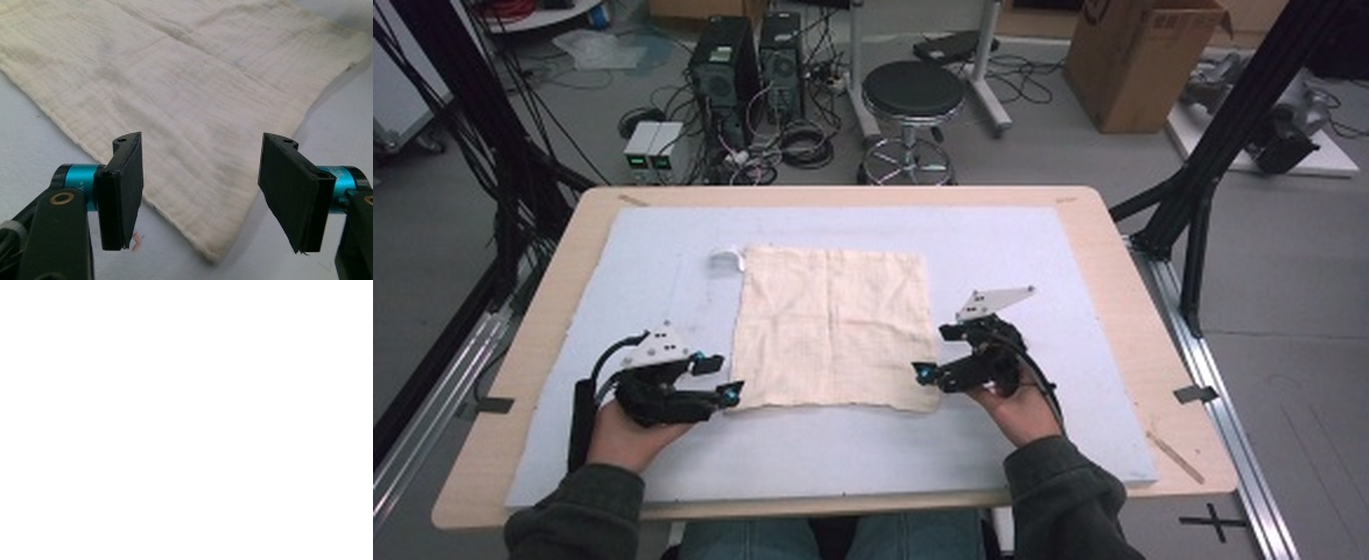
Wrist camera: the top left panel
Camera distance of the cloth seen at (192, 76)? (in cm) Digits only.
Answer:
21.7
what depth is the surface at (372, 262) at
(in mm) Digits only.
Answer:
55
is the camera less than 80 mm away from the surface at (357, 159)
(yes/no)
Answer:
No
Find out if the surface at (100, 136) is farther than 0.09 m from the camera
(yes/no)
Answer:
Yes
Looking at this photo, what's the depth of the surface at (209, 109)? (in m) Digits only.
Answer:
0.197
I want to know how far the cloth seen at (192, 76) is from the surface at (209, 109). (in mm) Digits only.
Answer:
38
